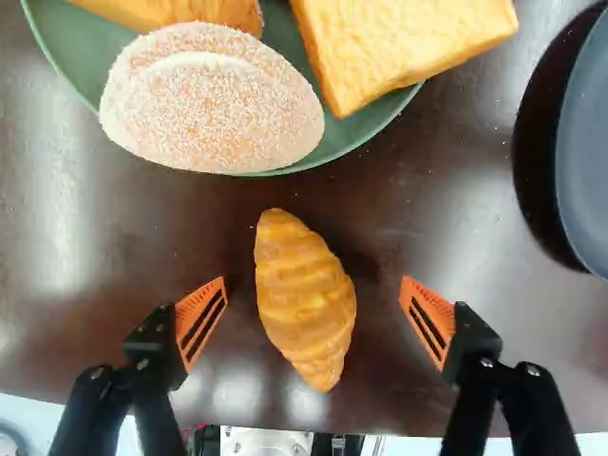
So how far away from us is the bread slice located at [399, 43] in this picture in centimetres?
Answer: About 11.7 centimeters from the camera.
Do you think the sugared bun located at [214, 100] or the green plate located at [69, 59] is closer to the camera?
Answer: The sugared bun sits closer.
For my depth test, please say which of the spot at [127, 221] and the croissant located at [304, 299] is the farther object.
Answer: The spot at [127, 221] sits farther back.
Depth reading at the spot at [109, 360] in centimetres?
Answer: It's 18.6 centimeters away.
Not the pixel distance, the real one: how far is the croissant located at [304, 299] from the sugared bun located at [214, 100] in centimetres?
Answer: They're about 11.3 centimeters apart.
Is the spot at [135, 410] farther from the camera than the spot at [466, 86]? Return a boolean.
Answer: False
From where the camera stands, is the spot at [260, 79] or the bench located at [124, 229] closer?
Answer: Should be the spot at [260, 79].
